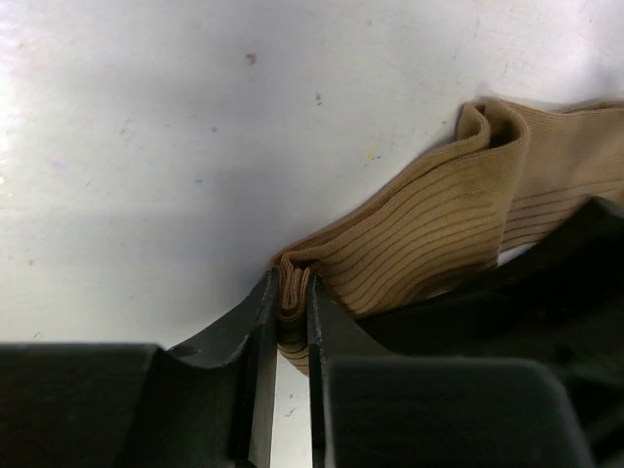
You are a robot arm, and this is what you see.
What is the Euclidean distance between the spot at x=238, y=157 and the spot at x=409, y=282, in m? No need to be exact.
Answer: Approx. 0.10 metres.
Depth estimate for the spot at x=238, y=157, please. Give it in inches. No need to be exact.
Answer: Approx. 5 inches.
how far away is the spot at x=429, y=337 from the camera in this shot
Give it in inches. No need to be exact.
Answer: Approx. 7 inches.
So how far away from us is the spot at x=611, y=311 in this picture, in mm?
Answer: Approx. 127 millimetres.
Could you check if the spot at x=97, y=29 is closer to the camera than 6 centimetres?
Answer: No.
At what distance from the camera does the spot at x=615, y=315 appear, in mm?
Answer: Approx. 125 millimetres.
